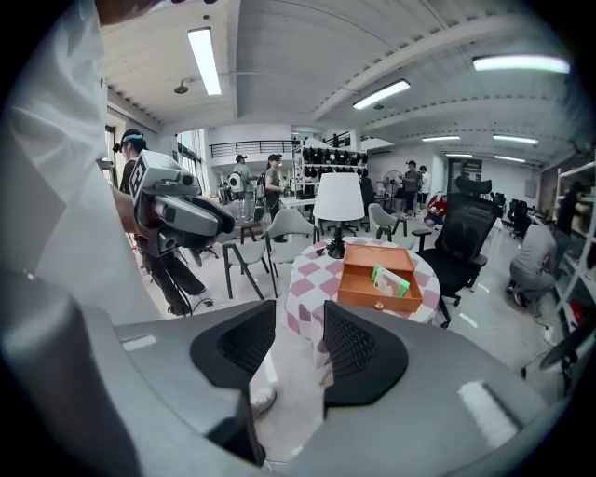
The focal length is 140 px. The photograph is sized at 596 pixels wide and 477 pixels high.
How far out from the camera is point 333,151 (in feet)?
10.24

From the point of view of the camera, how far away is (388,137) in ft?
12.53

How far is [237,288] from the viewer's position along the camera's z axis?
146.2cm

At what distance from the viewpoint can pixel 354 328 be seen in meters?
0.07

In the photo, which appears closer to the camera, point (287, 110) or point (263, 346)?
point (263, 346)

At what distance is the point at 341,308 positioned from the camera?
0.272 feet

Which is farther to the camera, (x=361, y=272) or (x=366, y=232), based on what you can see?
(x=366, y=232)

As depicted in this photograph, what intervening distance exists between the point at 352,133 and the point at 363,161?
1099mm

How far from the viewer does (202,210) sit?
156mm

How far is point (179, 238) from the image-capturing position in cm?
18.1

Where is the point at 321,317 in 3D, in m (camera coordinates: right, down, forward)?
(0.061, 0.227, 0.352)

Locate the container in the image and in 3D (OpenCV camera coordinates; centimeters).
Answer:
[377,288], at (25.2, 17.4, 40.5)

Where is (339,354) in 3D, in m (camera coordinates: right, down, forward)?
(0.028, 0.085, 0.080)

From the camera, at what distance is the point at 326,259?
2.020ft

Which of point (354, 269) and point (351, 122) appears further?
point (351, 122)

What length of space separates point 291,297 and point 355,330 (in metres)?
0.42

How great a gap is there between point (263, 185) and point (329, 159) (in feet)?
6.42

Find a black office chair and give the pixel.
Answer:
(471, 232)

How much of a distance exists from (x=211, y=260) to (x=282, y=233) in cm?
144.9
